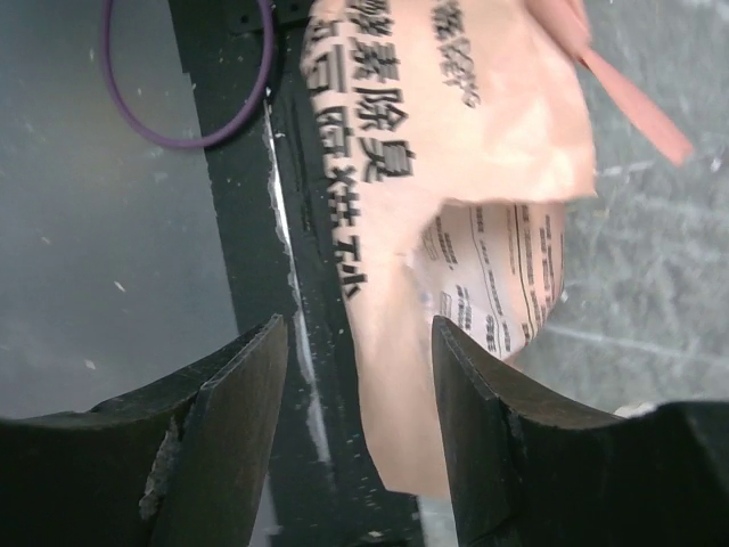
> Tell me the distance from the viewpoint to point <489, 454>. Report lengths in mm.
72 mm.
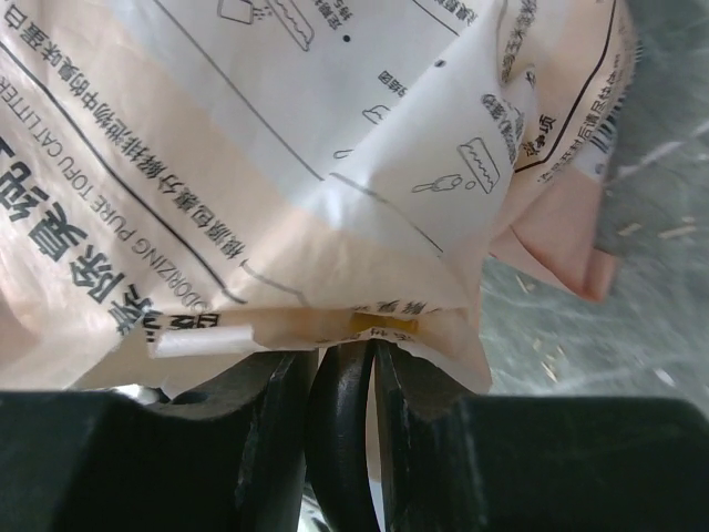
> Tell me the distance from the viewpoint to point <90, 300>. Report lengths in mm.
97 mm.
